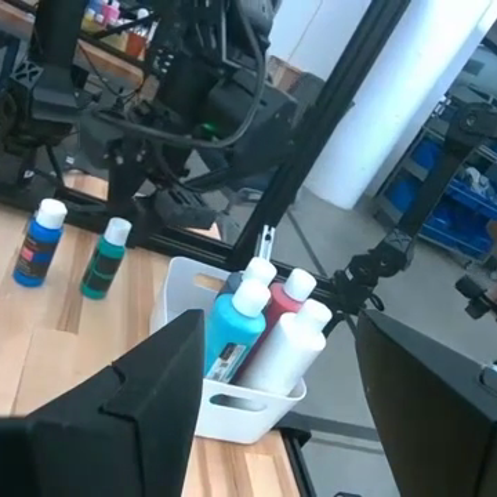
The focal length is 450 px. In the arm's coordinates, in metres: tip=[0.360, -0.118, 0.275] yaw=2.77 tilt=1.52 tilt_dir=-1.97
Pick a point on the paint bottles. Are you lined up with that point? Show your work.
Paint bottles: at (239, 332)
Spot straight below the gripper: below the picture
Gap right in the picture ≈ 0.052 m
Gap up in the picture ≈ 0.227 m
Picture right, in the arm's axes = (cos(yaw), sin(yaw)) = (cos(2.77), sin(2.77)) = (-0.932, 0.363)
Picture up, in the arm's axes = (-sin(yaw), cos(yaw)) = (-0.363, -0.932)
Move = gap right × picture right + gap up × picture up = 0.052 × (-0.932, 0.363) + 0.227 × (-0.363, -0.932) = (-0.131, -0.193) m
New position = tip + move = (0.360, -0.118) + (-0.131, -0.193) = (0.229, -0.311) m
Distance to move = √((-0.131)² + (-0.193)²) = 0.233 m
Lined up (within 0.02 m)? 0.233 ≥ 0.02, so no
